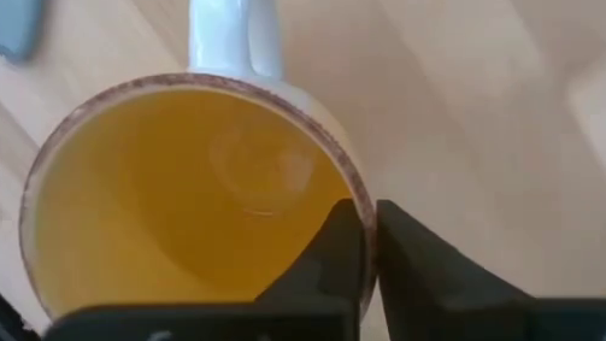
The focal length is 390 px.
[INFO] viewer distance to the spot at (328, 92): 184 millimetres
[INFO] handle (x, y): (231, 15)
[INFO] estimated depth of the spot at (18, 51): 198 millimetres
